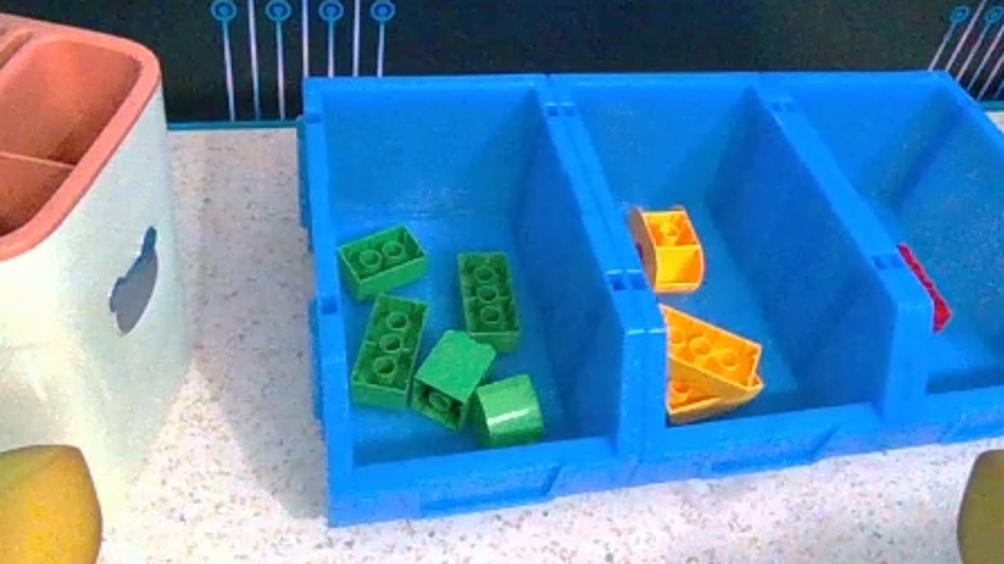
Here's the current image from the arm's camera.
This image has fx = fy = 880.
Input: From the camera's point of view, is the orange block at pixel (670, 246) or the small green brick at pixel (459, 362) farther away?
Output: orange block
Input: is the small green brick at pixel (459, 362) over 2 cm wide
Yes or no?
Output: Yes
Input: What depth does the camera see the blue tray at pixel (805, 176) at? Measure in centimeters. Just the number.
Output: 53.3
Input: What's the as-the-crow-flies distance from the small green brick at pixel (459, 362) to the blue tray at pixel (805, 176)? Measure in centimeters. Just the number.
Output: 23.7
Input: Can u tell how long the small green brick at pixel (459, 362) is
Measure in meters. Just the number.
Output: 0.049
